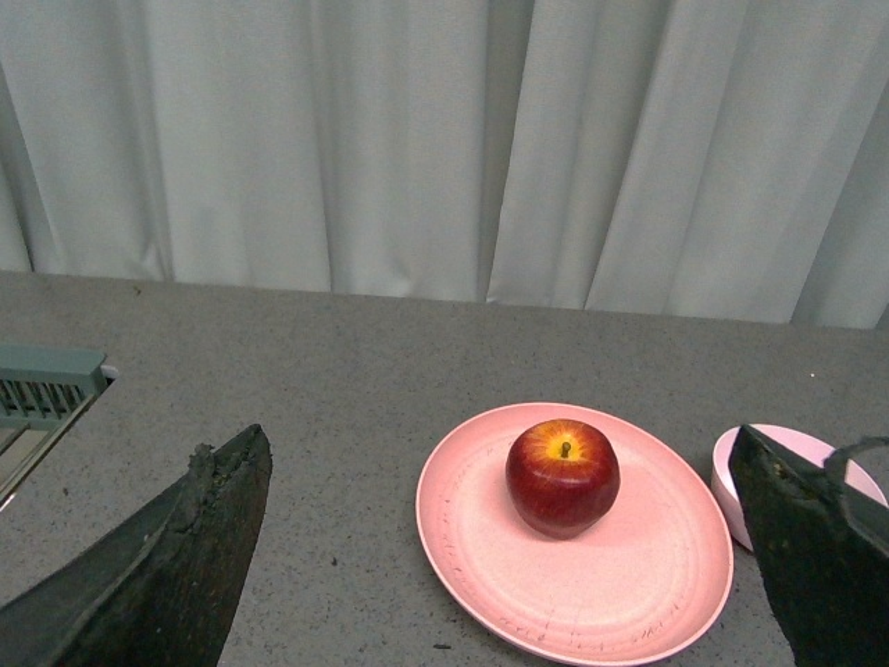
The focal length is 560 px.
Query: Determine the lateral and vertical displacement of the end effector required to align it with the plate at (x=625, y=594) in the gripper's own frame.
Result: Right: 0.113m, down: 0.268m.
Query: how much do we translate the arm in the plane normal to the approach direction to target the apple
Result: Right: 0.070m, down: 0.195m.
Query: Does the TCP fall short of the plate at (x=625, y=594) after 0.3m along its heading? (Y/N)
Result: N.
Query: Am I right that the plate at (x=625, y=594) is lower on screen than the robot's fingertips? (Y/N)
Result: Y.
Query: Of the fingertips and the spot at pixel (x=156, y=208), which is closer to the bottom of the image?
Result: The fingertips.
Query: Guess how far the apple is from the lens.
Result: Approx. 0.372m.
